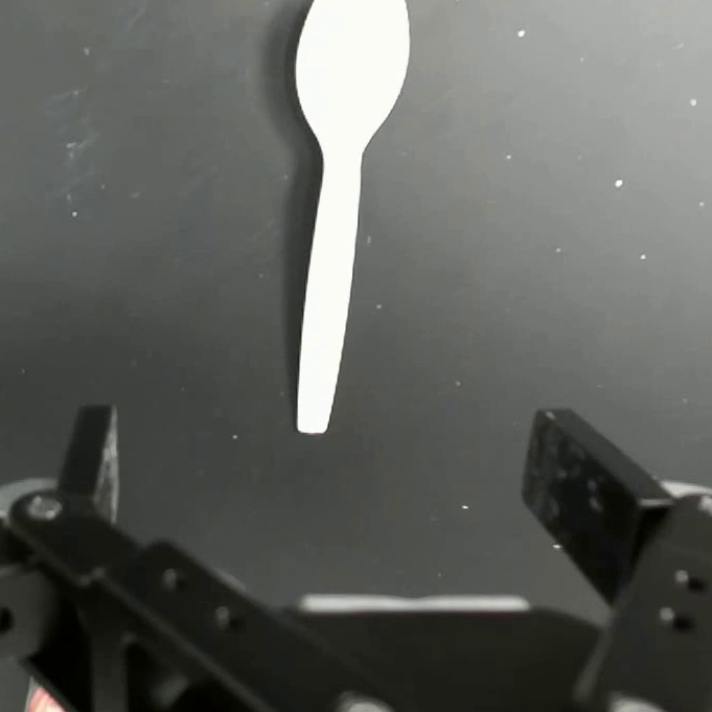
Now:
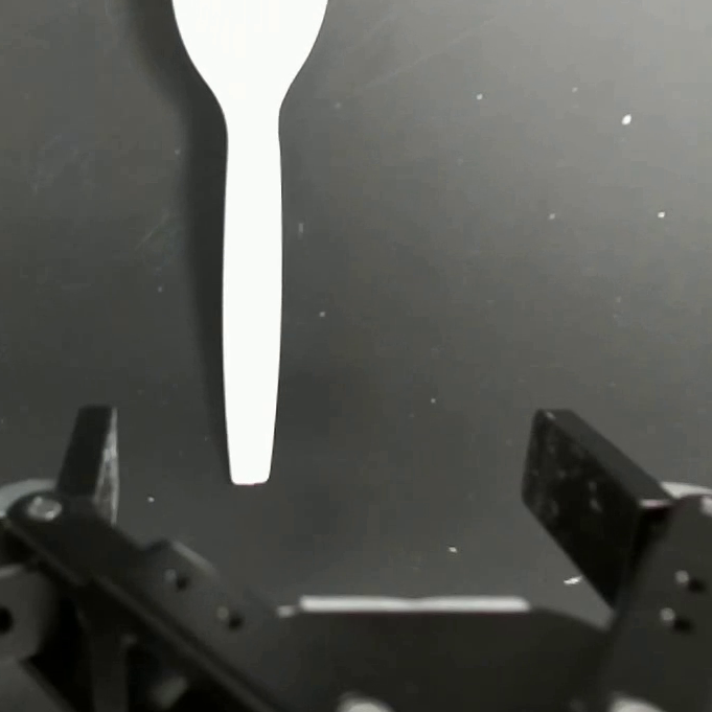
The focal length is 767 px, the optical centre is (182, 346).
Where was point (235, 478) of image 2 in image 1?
[301, 428]
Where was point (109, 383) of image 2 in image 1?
[213, 343]
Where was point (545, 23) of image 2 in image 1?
[561, 108]
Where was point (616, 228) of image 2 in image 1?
[608, 263]
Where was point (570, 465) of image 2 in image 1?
on the gripper
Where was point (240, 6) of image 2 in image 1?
[343, 79]
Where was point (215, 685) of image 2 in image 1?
on the gripper
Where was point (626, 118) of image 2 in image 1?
[618, 182]
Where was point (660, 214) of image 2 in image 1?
[641, 256]
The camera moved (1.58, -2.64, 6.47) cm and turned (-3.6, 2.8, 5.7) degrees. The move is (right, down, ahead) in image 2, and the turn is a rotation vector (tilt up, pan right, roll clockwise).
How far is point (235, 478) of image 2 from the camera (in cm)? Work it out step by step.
Same point in image 1: (301, 428)
Lens distortion: small
Corrected for the turn = (301, 428) rotated by (3.6, -2.8, -5.7) degrees = (268, 369)
Disparity in y = 369 − 478 = -109 px
Pixels from centre = 369 − 346 = 23 px
Depth = (focal length × move down − pixels from centre × move ahead) ÷ disparity = (767 × (-2.64) − 23 × 6.47) ÷ (-109) = (-2024.88 − 148.81) ÷ (-109) = -2173.69 ÷ (-109) = 19.9 cm
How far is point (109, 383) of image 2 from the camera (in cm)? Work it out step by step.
Same point in image 1: (213, 343)
Lens distortion: small
Corrected for the turn = (213, 343) rotated by (3.6, -2.8, -5.7) degrees = (173, 294)
Disparity in y = 294 − 383 = -89 px
Pixels from centre = 294 − 346 = -52 px
Depth = (focal length × move down − pixels from centre × move ahead) ÷ disparity = (767 × (-2.64) − (-52) × 6.47) ÷ (-89) = (-2024.88 − (-336.44)) ÷ (-89) = -1688.44 ÷ (-89) = 19.0 cm
